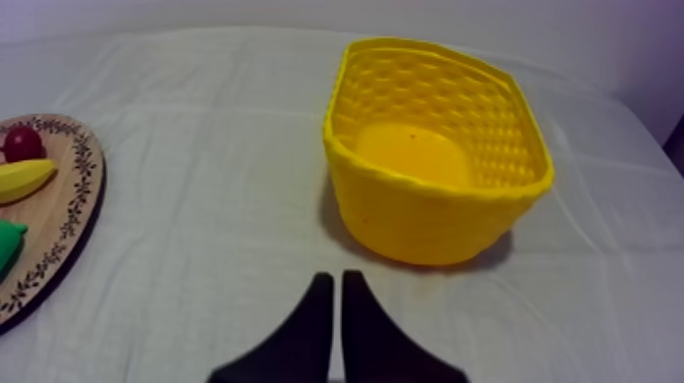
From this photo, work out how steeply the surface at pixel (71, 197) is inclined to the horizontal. 10 deg
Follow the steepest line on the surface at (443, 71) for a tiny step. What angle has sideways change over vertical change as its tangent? 4 deg
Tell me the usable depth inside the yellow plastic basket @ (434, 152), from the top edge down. 10.0 centimeters
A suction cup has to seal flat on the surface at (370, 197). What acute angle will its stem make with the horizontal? 10 deg
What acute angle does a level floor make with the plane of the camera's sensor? 44 deg
